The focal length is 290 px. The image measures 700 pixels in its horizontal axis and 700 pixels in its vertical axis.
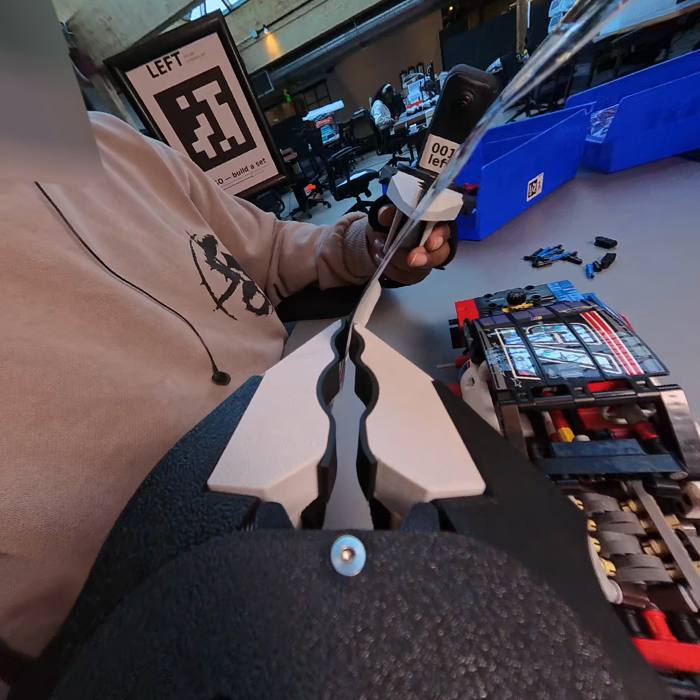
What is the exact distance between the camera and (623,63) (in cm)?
242.3

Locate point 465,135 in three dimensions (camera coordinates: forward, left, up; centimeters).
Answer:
(27.5, -10.8, 20.0)

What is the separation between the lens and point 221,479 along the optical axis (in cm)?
6.5

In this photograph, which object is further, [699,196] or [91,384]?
[699,196]

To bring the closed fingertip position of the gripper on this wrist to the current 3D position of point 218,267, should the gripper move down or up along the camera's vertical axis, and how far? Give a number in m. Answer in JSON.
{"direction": "up", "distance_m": 0.083}

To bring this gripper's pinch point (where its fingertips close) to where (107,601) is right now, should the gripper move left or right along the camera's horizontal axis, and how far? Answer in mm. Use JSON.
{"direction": "left", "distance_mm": 39}

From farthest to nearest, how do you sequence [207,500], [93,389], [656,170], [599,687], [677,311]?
[656,170] > [677,311] > [93,389] > [207,500] > [599,687]

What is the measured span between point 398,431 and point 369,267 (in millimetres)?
324

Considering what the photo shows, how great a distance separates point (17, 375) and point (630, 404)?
0.34 metres

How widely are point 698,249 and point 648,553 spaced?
1.066 feet

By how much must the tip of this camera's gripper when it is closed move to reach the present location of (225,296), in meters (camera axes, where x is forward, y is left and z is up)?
(0.186, 0.143, 0.047)

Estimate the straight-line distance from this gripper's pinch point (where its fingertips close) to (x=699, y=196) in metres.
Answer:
0.49

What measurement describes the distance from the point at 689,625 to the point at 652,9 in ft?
16.14

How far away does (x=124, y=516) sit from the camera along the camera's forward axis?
0.197 ft

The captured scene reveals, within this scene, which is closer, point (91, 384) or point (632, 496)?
point (632, 496)

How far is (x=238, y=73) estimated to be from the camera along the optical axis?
628mm

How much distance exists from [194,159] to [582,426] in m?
0.86

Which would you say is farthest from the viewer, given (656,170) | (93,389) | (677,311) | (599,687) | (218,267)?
(656,170)

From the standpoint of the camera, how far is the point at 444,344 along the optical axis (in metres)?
0.30

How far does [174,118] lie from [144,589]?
864mm

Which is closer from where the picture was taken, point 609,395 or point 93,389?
point 609,395

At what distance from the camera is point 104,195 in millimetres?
262

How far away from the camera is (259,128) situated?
2.257ft

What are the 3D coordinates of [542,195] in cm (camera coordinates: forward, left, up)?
(48.9, -32.0, 25.7)

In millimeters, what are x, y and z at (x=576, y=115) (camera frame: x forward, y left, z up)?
(447, -345, 356)

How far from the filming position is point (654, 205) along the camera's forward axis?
1.204 feet

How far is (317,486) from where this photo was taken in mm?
72
